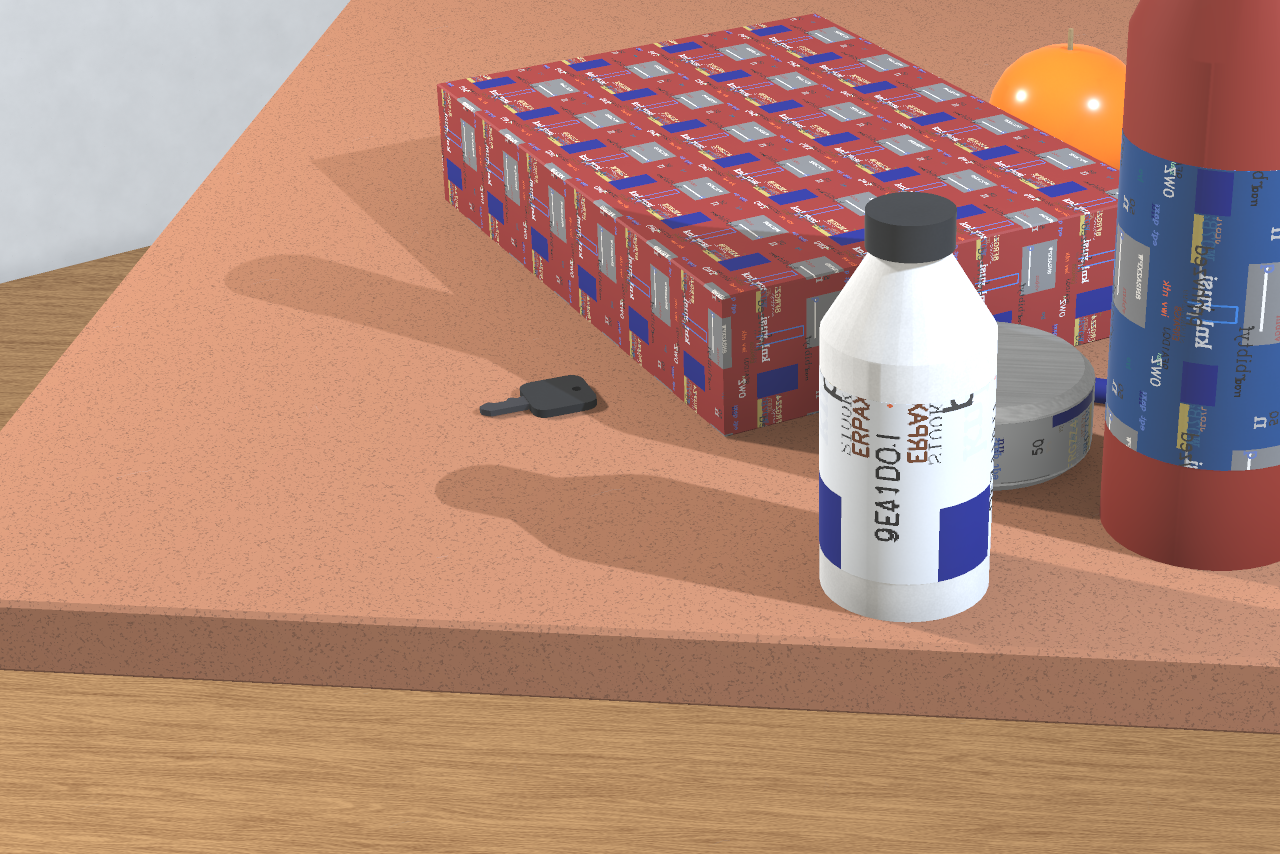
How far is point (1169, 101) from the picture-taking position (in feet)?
2.600

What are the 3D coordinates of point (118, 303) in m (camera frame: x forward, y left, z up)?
(1.098, 0.235, 0.056)

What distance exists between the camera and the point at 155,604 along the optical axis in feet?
2.826

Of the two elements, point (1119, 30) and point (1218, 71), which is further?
point (1119, 30)

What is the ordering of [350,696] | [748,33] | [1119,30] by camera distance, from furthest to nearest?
[350,696], [1119,30], [748,33]

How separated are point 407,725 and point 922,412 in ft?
5.688

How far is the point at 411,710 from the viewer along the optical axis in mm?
2496

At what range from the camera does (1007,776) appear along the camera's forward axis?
2359 millimetres

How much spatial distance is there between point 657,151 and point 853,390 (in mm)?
302

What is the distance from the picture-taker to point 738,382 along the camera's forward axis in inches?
37.52

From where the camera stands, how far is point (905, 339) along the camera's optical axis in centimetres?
79.1

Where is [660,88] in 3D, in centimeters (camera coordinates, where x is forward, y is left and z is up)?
(115.1, -1.0, 16.0)

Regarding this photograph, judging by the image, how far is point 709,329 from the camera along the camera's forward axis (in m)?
0.950

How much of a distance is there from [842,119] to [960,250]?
0.151m

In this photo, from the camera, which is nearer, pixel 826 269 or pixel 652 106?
pixel 826 269

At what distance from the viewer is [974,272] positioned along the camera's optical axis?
3.227ft

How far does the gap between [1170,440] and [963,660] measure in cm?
10.7
